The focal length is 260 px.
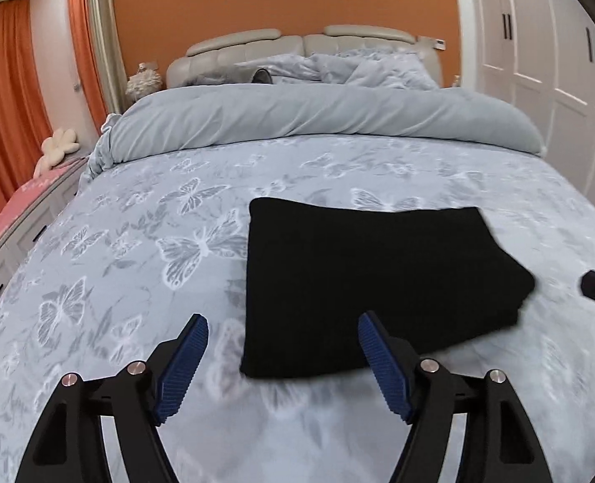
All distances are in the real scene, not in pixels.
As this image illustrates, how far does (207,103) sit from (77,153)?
1.423 m

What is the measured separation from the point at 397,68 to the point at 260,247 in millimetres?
1228

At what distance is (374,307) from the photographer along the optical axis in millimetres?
206

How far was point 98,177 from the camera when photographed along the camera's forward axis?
0.718 m

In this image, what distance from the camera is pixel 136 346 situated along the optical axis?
231 millimetres

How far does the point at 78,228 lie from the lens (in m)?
0.447

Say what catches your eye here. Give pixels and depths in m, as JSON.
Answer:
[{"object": "butterfly-print bedsheet", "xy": [158, 242], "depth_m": 0.375}, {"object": "padded headboard", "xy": [300, 43], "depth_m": 1.266}, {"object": "rolled grey duvet", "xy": [325, 117], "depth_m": 0.680}, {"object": "black pants", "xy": [367, 284], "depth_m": 0.225}]

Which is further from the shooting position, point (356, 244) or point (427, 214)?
point (427, 214)

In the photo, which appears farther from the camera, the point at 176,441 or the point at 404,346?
the point at 176,441

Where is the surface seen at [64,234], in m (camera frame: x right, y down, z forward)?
(-0.569, -0.021, 0.437)

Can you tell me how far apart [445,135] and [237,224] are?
686 millimetres

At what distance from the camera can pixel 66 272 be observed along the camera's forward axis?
331 mm

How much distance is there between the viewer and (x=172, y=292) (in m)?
0.293

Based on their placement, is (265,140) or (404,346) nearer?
(404,346)

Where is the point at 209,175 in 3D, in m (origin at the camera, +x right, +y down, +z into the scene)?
(-0.204, -0.154, 0.560)

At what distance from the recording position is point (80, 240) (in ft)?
1.334

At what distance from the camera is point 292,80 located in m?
1.027

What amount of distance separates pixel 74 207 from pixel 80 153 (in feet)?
4.212
